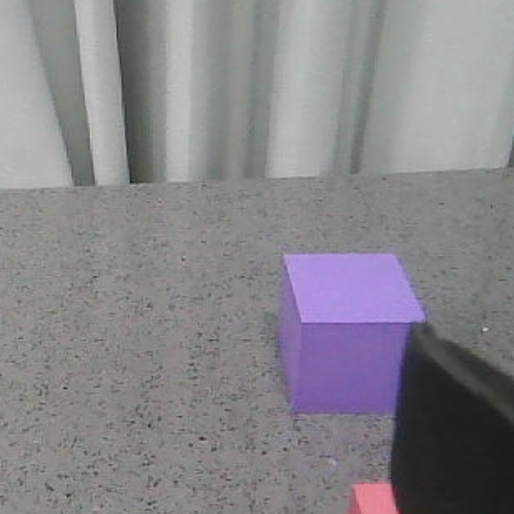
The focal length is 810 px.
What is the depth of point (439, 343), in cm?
10.0
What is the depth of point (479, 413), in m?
0.09
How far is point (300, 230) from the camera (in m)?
0.58
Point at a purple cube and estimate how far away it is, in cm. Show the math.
Location: (348, 308)
Edge pixels: (350, 411), (353, 253)
Size in pixels = √((353 − 350)² + (411 − 253)²) = 158 px
True size ≈ 8.3 cm
Distance from the camera = focal length × true size / size in pixels = 810 × 8.3 / 158 = 42.6 cm
